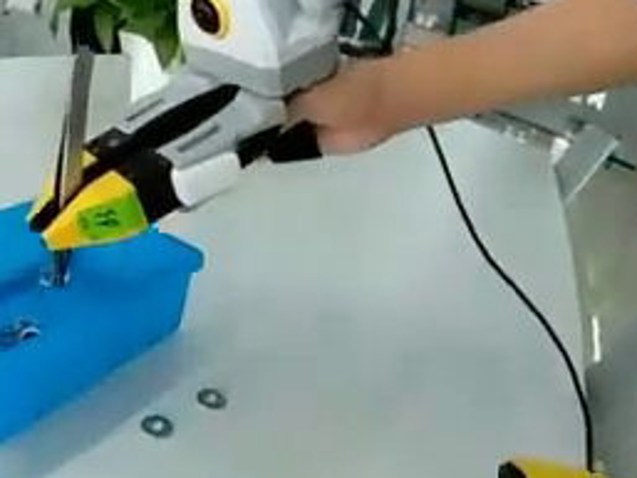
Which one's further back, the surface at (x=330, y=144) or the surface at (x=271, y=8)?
surface at (x=330, y=144)

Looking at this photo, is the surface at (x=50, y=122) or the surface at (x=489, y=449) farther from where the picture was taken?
surface at (x=50, y=122)

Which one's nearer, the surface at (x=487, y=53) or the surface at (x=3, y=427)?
surface at (x=3, y=427)

